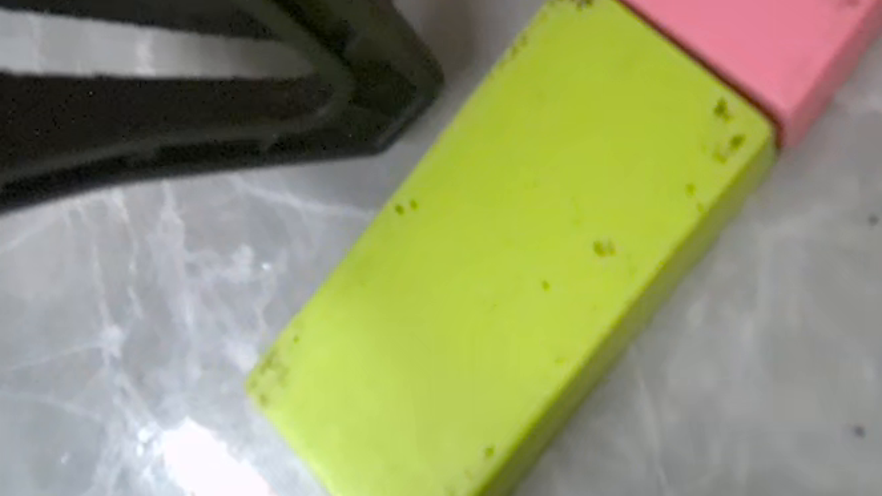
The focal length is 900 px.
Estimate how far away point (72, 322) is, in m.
0.132
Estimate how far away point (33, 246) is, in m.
0.137
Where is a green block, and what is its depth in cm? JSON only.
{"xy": [601, 156], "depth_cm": 9.9}
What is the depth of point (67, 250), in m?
0.135
